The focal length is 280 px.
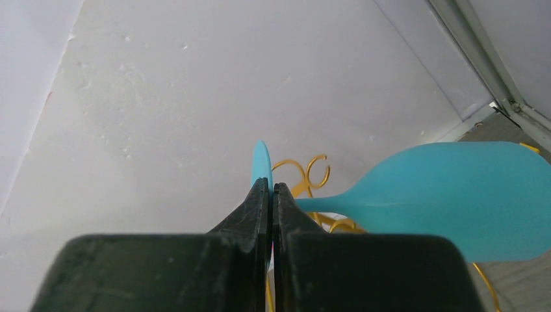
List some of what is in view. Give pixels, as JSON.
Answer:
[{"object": "blue glass", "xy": [455, 195]}]

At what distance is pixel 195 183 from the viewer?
519 mm

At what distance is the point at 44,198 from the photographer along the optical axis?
0.485m

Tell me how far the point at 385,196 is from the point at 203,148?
1.227 feet

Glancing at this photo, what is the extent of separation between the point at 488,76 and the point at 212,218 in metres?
0.562

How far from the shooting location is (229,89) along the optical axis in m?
0.400

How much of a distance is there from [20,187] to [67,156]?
4.39 inches

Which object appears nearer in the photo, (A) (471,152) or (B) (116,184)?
(A) (471,152)

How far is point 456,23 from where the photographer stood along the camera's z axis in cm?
36.5

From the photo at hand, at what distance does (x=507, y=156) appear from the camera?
14.1 cm

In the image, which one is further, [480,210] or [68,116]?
[68,116]

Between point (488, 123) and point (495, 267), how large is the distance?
9.41 inches

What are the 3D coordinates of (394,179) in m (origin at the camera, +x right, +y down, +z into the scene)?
(0.059, 0.011, 0.141)

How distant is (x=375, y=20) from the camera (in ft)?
1.204

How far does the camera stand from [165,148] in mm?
453

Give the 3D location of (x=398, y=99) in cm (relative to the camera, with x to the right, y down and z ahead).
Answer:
(20.3, -9.6, 46.7)

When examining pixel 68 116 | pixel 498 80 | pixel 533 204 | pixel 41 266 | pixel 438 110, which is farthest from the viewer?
pixel 41 266

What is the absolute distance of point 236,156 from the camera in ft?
1.608
